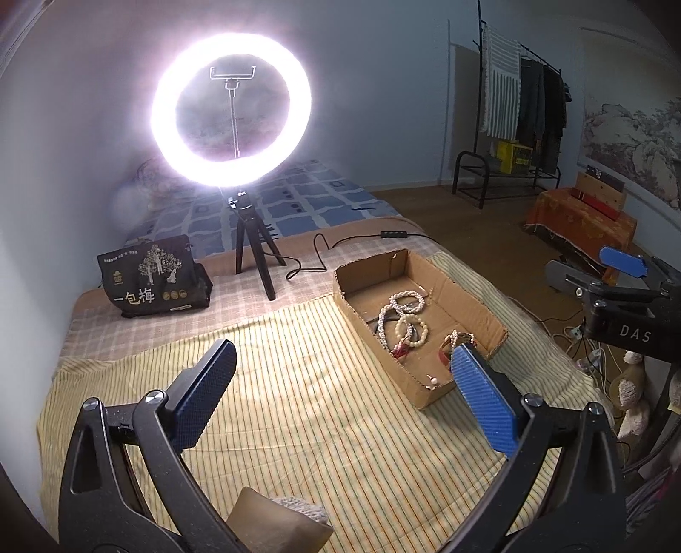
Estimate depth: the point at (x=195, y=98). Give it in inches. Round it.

11 in from the camera.

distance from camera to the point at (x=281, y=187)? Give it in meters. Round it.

Roughly 1.09 m.

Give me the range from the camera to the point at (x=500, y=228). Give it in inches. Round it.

58 in from the camera.

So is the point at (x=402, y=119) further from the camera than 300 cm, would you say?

no

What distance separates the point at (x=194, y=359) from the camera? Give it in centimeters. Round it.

Around 35 cm.

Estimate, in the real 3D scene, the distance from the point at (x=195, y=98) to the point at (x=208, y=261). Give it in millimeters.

About 400 mm, straight-line.

